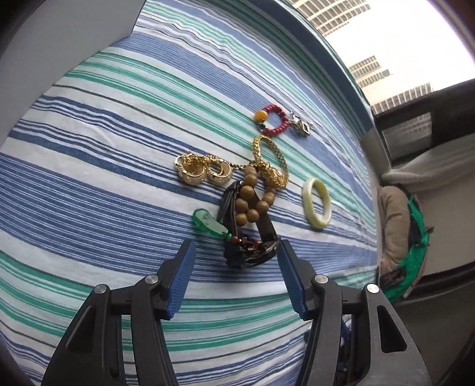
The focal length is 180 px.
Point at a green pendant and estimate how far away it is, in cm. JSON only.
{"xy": [208, 222], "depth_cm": 13.5}
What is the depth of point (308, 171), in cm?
27.7
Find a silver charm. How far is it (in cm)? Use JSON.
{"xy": [301, 124], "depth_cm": 28.1}
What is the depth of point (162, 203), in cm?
13.0
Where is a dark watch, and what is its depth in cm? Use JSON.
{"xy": [249, 255], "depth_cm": 12.9}
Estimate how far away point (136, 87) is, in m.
0.131
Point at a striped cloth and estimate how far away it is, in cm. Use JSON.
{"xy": [89, 178], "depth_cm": 9.8}
